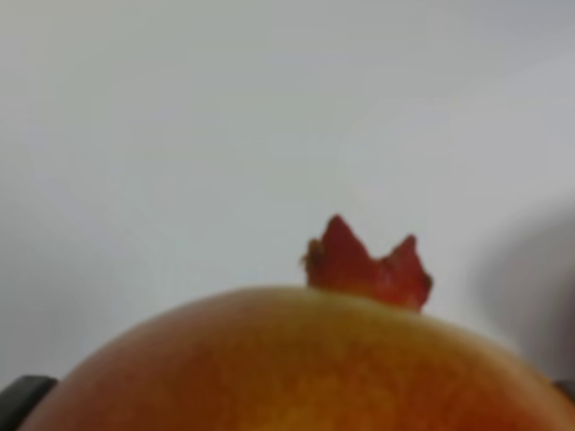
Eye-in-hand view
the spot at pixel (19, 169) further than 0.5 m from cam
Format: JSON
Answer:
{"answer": false}
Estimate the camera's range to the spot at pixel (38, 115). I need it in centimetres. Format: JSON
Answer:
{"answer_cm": 24.3}
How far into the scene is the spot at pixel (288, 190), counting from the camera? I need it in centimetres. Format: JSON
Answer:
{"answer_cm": 24.7}
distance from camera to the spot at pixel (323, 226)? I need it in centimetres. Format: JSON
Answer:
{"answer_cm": 24.8}
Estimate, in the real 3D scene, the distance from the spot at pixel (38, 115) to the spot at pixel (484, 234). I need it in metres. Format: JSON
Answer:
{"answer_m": 0.149}
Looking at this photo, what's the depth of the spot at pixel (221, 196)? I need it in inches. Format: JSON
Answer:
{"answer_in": 9.7}
